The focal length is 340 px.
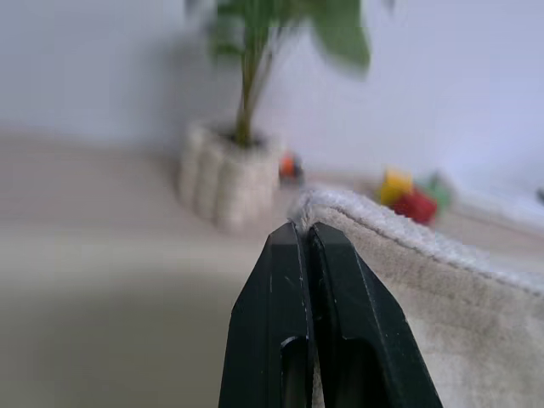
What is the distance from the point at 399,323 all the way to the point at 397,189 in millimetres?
429

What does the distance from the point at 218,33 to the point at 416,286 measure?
0.839 ft

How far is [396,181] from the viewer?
47.5 centimetres

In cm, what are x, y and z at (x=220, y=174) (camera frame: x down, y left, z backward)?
(-3.1, 5.2, -33.9)

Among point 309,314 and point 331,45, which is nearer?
point 309,314

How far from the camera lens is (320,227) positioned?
89mm

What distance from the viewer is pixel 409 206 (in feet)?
1.452

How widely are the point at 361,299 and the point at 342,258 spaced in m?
0.011

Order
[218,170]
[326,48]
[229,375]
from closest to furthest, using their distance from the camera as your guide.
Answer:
1. [229,375]
2. [326,48]
3. [218,170]

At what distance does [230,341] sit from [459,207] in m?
0.572

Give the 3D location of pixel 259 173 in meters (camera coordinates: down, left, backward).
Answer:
(-0.033, 0.013, -0.356)

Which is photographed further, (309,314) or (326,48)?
(326,48)

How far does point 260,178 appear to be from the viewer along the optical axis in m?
0.362

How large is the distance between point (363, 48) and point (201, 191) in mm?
208

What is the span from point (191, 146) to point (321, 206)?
0.279 metres

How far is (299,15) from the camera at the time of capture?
25.2 centimetres

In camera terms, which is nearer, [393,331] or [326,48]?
[393,331]

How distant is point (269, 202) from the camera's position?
1.353ft

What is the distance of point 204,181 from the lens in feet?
1.159

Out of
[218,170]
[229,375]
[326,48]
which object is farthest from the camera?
[218,170]

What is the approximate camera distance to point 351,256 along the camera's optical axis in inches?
2.91

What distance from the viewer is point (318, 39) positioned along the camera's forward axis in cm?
26.1

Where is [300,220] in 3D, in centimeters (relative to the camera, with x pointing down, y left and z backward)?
(0.4, -0.8, -9.4)
